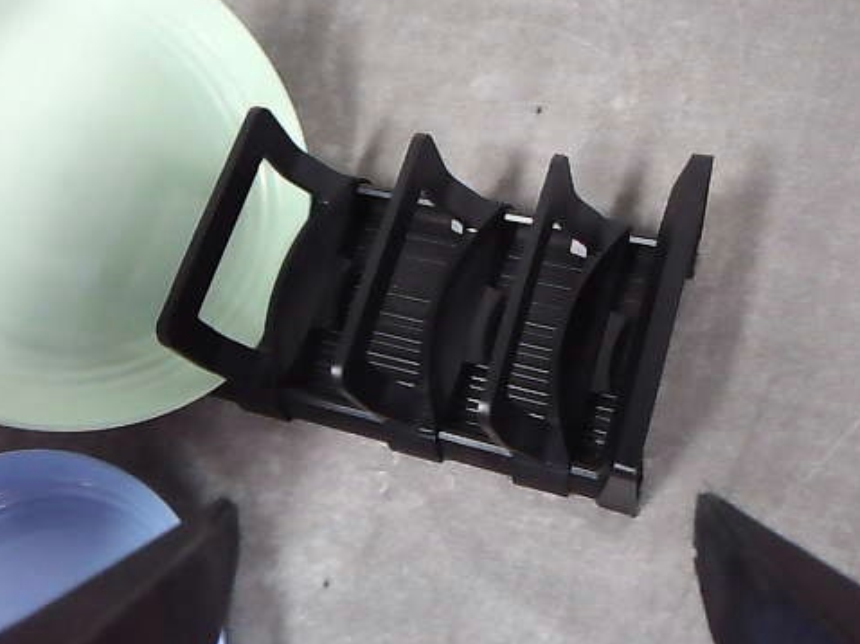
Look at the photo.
Tell me the sideways offset of the black rack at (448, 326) relative to the end effector. (Unit: centimetres)
0.8 centimeters left
Tell me the sideways offset of the green plate at (69, 87) relative to the end effector. (Unit: centimetres)
16.3 centimeters left
Tell me the sideways offset of the blue plate at (9, 529) relative to the end effector. (Unit: centimetres)
20.6 centimeters left
Does the TCP fall short of the green plate at (69, 87) after 10 centimeters along its heading? Yes or no?
yes
In the wrist camera, up or down from the end effector centerline, how far is the blue plate at (9, 529), in centimetres?
14.6 centimeters down
If I want the jaws centered on the green plate at (69, 87) vertically in the wrist view, how far up or down do I go, in centimetres?
4.4 centimeters up
From the tips of the fingers, how far forward along the approach axis is the blue plate at (9, 529), in centimetres?
20.7 centimeters
How far to go forward till I'm level with the black rack, in centimetres?
21.0 centimeters
